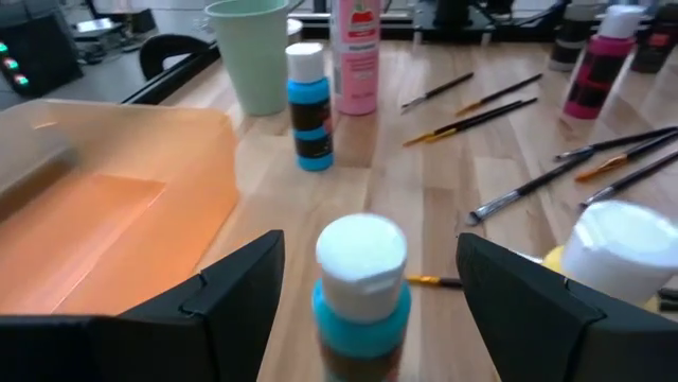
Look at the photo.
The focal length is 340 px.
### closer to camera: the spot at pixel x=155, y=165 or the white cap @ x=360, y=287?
the white cap @ x=360, y=287

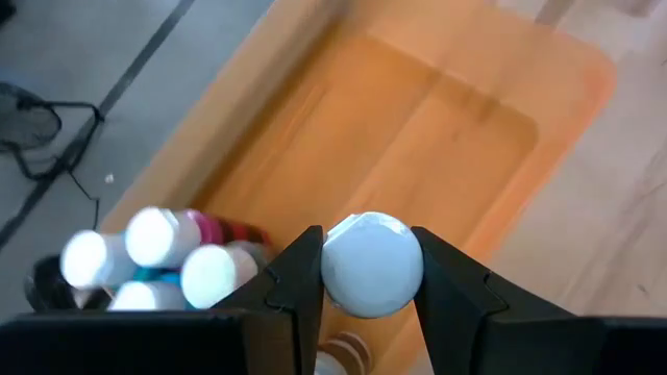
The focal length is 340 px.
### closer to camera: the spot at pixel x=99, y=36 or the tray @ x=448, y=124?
the tray @ x=448, y=124

